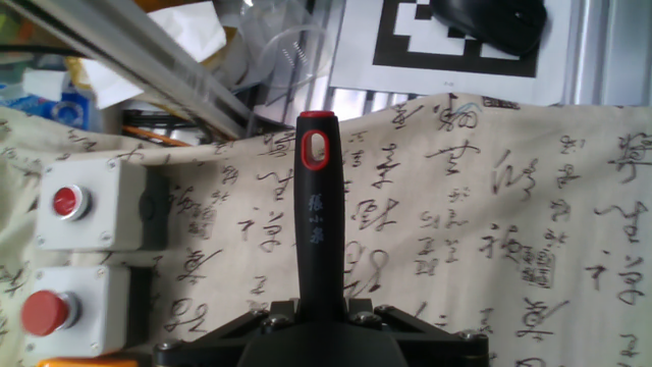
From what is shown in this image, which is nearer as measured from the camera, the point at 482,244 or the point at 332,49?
the point at 482,244

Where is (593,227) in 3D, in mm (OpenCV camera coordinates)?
(218, 40, 383)

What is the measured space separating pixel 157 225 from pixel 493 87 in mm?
337

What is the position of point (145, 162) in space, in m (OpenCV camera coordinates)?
(-0.168, -0.015, 0.421)

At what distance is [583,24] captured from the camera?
42.1 centimetres

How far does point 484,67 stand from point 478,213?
137mm

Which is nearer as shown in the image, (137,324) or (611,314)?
(611,314)

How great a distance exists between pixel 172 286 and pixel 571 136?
384mm

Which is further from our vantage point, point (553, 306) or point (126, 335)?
point (126, 335)

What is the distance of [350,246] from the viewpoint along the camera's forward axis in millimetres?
408

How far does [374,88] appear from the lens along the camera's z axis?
0.444 meters

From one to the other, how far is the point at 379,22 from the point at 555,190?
227mm

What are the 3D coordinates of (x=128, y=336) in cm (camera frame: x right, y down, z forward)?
(-17.5, 13.7, 40.4)

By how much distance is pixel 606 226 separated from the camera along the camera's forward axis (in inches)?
15.01

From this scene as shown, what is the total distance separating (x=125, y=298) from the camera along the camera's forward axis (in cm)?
40.3

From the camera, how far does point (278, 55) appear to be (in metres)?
0.460

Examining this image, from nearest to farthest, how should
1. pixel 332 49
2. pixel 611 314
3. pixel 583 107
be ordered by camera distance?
pixel 611 314, pixel 583 107, pixel 332 49

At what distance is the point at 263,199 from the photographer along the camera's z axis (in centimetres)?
43.6

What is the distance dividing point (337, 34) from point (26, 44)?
0.292m

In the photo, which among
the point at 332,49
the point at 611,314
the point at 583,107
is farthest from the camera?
the point at 332,49

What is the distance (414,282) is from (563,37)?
0.856ft

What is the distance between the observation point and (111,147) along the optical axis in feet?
1.459

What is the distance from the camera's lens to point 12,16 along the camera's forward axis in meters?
0.406
